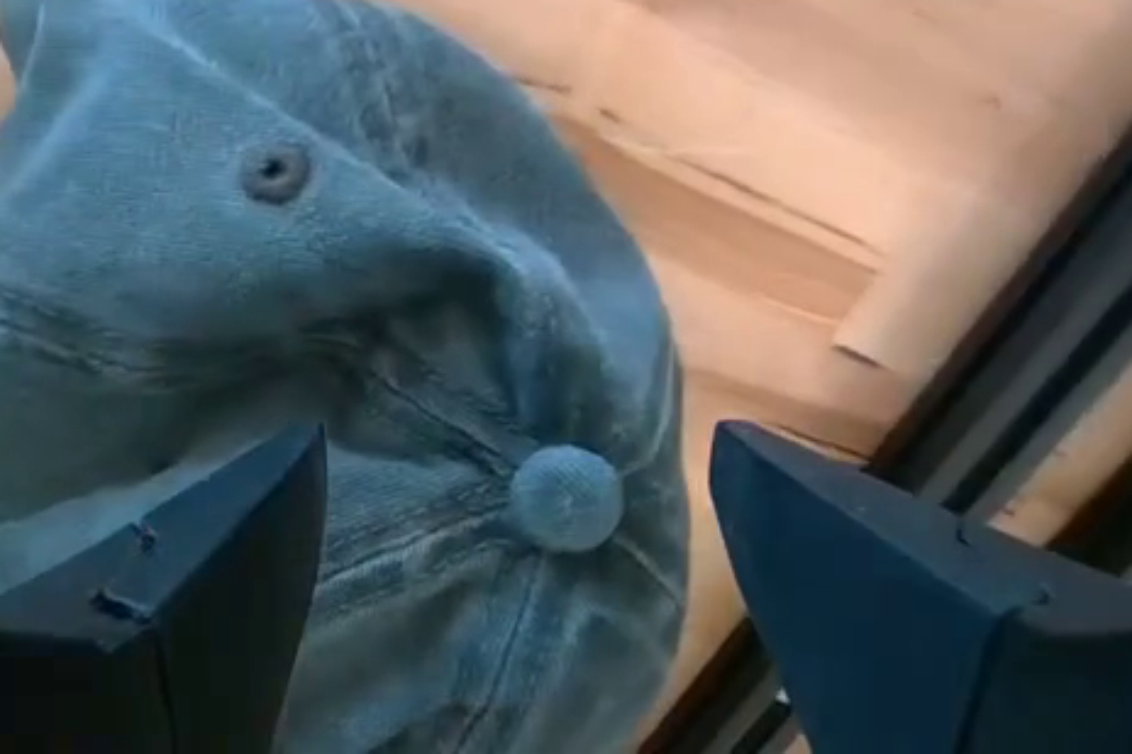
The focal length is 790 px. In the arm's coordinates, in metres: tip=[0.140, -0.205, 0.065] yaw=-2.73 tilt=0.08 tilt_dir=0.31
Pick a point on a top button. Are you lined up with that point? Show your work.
Top button: at (567, 496)
Where the gripper would land: (534, 378)
Gap right in the image ≈ 0.006 m
Gap up in the image ≈ -0.018 m
Image right, in the arm's axes = (cos(yaw), sin(yaw)) = (cos(-2.73), sin(-2.73)) = (-0.916, -0.400)
Image up, in the arm's axes = (-sin(yaw), cos(yaw)) = (0.400, -0.916)
Move = gap right * image right + gap up * image up = 0.006 * (-0.916, -0.400) + (-0.018) * (0.400, -0.916) = (-0.013, 0.014) m
New position = tip + move = (0.140, -0.205) + (-0.013, 0.014) = (0.127, -0.191) m
Distance to move = sqrt((-0.013)^2 + 0.014^2) = 0.019 m
Lined up (within 0.02 m)? 0.019 < 0.02, so yes
